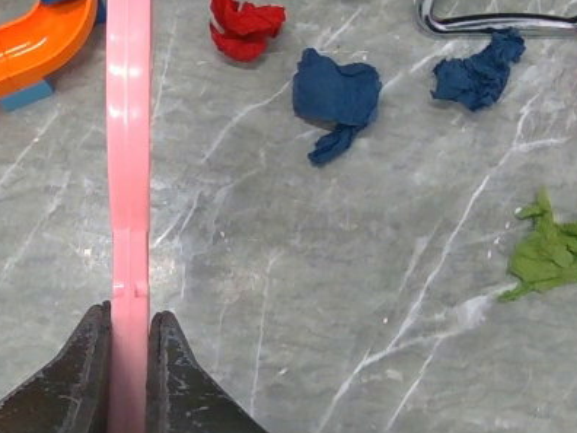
<question>How far do you reckon the point at 115,31 is from the point at 163,276?
a. 17.7 centimetres
b. 25.3 centimetres</question>
<answer>b. 25.3 centimetres</answer>
<question>So how far is the point at 69,2 from the point at 539,82?
a. 27.1 centimetres
b. 13.3 centimetres
c. 6.5 centimetres
d. 3.2 centimetres</question>
<answer>a. 27.1 centimetres</answer>
<question>Depth reading at the point at 305,18?
a. 22.9 centimetres
b. 39.1 centimetres</question>
<answer>b. 39.1 centimetres</answer>
<question>For the log: distance between the point at 305,18 and the point at 566,247?
a. 11.0 centimetres
b. 6.2 centimetres
c. 19.3 centimetres</question>
<answer>c. 19.3 centimetres</answer>
<question>Could you estimate how far the point at 461,305 is from the camera?
a. 36.5 centimetres
b. 16.1 centimetres
c. 10.7 centimetres
d. 24.2 centimetres</question>
<answer>a. 36.5 centimetres</answer>
<question>What's the distance from my viewpoint to the point at 539,82?
a. 157.3 centimetres
b. 39.3 centimetres
c. 78.6 centimetres
d. 19.7 centimetres</question>
<answer>b. 39.3 centimetres</answer>
<question>Please verify whether the lens is less than 50 centimetres from the point at 69,2.
a. No
b. Yes</question>
<answer>b. Yes</answer>
